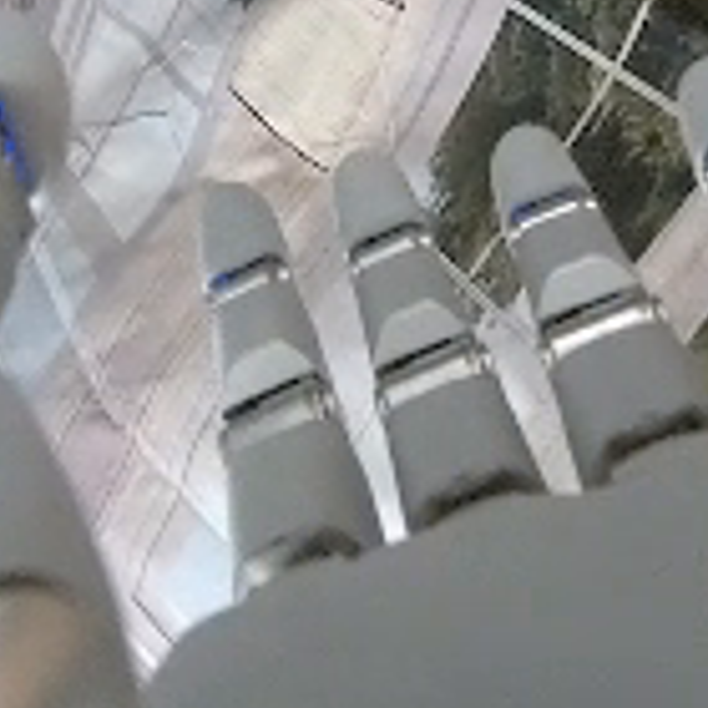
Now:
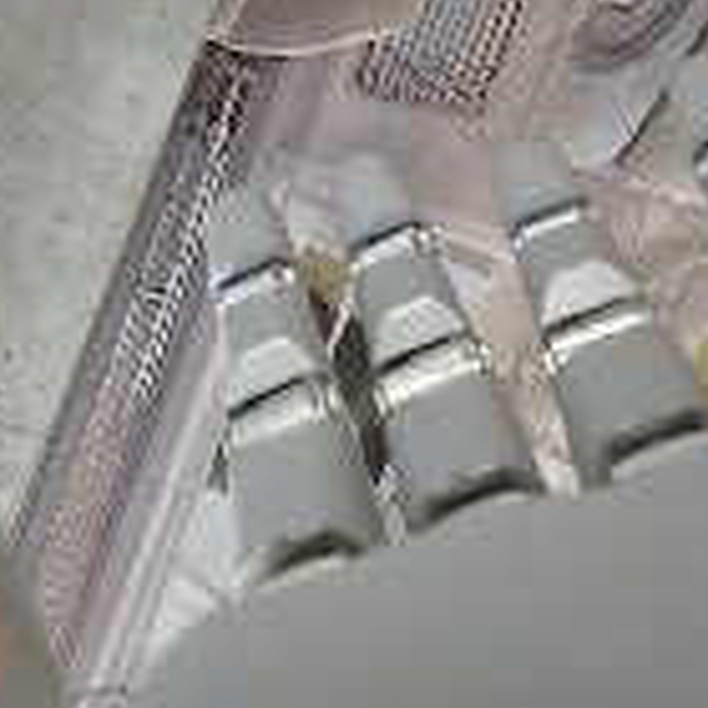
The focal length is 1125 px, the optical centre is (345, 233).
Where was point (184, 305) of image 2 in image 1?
out of view
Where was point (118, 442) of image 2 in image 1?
out of view
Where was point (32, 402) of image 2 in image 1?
out of view
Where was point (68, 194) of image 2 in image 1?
out of view
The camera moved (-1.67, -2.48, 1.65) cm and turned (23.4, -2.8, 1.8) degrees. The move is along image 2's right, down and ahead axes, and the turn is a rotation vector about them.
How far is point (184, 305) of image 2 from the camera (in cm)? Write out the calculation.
Same point in image 1: out of view, so can't triangulate
Estimated depth ~ 92.8 cm
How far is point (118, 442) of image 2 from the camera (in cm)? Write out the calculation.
Same point in image 1: out of view, so can't triangulate
Estimated depth ~ 94.2 cm
